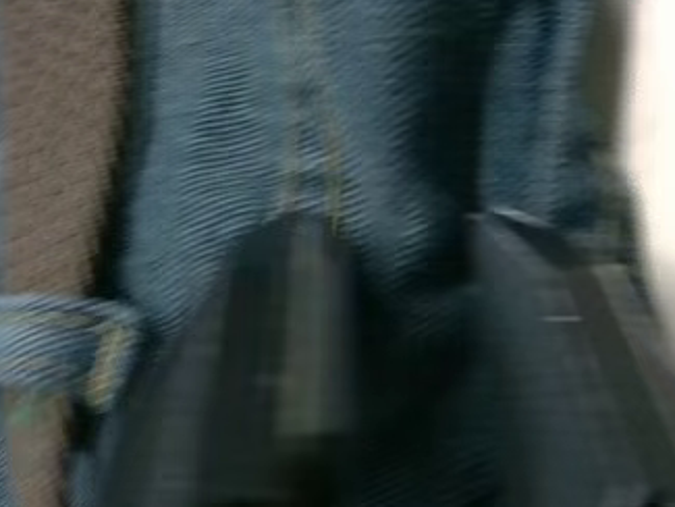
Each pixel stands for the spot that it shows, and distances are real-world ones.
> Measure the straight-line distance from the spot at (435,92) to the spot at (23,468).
7.2 centimeters
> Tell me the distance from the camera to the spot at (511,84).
9.8 centimeters
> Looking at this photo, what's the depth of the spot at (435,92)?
9.5 centimeters
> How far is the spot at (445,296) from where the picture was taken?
9.5 centimeters
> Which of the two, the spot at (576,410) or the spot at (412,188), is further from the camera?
The spot at (412,188)
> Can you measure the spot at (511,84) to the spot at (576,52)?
0.8 centimeters
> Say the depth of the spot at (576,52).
9.5 centimeters
